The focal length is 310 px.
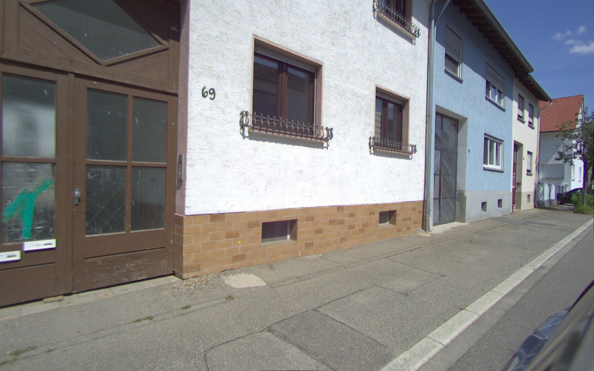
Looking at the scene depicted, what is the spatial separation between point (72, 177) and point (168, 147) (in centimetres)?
114

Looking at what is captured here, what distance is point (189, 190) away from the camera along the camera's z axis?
13.2 ft

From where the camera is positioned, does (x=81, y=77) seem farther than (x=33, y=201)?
Yes

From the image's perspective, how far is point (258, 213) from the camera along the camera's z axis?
15.7 ft

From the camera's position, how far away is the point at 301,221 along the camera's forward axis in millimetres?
5391

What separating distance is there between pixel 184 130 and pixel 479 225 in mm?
9773

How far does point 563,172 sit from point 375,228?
30.2 m

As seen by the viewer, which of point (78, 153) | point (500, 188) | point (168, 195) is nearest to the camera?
point (78, 153)

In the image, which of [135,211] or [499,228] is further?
[499,228]

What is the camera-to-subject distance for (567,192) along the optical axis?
77.9 ft

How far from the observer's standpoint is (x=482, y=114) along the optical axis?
38.0 feet

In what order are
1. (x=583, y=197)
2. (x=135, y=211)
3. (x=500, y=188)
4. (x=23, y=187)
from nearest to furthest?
(x=23, y=187)
(x=135, y=211)
(x=500, y=188)
(x=583, y=197)

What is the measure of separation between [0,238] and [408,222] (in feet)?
25.2

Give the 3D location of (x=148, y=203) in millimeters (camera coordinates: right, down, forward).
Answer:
(-1874, 276, 3995)

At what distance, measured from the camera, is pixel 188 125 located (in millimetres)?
4007

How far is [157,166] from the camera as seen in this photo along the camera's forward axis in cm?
406

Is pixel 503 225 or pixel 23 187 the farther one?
pixel 503 225

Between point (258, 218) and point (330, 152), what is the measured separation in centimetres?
201

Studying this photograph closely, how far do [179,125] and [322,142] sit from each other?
8.47ft

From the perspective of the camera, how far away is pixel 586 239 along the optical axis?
336 inches

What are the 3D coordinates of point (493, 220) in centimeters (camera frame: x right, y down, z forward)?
(738, 138, 1129)

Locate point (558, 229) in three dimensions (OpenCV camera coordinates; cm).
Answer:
(871, 151, 1006)

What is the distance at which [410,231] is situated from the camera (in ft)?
26.3
